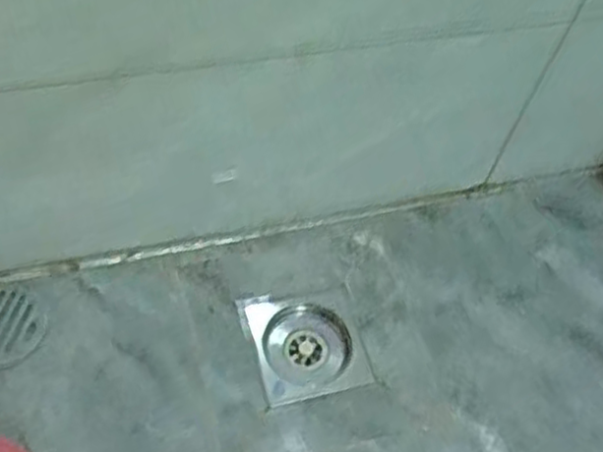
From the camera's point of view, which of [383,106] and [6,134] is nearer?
[6,134]

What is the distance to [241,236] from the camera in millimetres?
715

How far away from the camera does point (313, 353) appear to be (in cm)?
68.4

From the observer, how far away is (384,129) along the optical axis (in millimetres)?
653

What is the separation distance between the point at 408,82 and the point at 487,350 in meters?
0.256

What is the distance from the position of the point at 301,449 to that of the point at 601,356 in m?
0.294

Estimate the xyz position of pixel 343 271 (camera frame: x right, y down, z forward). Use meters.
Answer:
(0.040, 0.044, 0.718)

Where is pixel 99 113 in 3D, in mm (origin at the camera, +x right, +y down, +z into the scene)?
(-144, -81, 535)

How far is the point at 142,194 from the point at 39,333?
14.6 centimetres

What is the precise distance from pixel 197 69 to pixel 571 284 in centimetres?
43.4

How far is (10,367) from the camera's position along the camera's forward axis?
2.024 feet

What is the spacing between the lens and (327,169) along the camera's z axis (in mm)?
680

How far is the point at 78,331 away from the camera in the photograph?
2.096 ft

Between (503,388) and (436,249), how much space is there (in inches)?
5.78

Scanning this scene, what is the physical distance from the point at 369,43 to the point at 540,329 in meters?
0.328

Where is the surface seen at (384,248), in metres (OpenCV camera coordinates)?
(0.080, 0.022, 0.732)

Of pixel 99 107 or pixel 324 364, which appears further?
pixel 324 364

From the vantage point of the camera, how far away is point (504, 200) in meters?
0.771

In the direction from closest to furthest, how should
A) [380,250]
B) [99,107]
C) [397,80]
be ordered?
[99,107] < [397,80] < [380,250]

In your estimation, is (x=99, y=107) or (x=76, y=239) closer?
(x=99, y=107)

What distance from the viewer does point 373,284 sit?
2.339ft

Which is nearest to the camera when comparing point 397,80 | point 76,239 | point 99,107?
point 99,107

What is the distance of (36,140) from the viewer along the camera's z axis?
54.8cm
